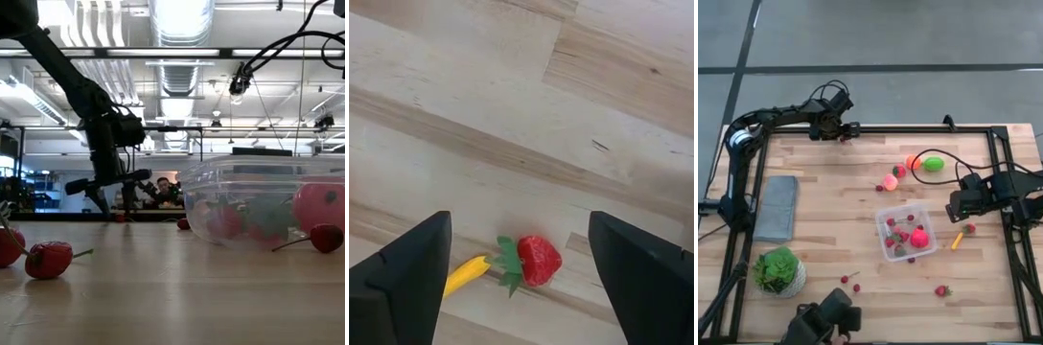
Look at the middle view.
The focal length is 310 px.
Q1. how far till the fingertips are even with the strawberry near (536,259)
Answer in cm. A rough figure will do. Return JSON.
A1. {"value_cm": 7}

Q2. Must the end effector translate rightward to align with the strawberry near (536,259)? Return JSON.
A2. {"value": true}

